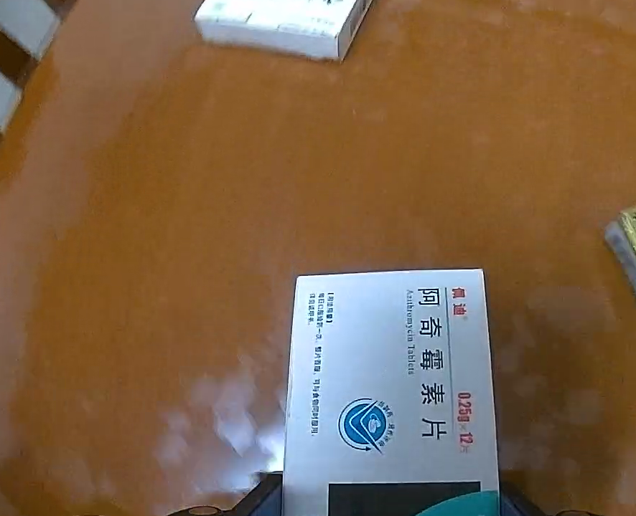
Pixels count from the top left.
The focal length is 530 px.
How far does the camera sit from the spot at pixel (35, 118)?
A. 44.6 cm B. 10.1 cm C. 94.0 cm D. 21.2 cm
D
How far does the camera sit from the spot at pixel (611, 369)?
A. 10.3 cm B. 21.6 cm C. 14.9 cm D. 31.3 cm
C
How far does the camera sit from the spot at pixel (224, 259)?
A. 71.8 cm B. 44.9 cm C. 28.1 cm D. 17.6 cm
D
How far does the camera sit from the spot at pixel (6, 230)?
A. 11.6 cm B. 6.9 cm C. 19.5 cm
C
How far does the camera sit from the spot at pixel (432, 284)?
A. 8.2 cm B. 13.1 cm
B
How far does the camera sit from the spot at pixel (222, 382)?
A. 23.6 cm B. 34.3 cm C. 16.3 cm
C
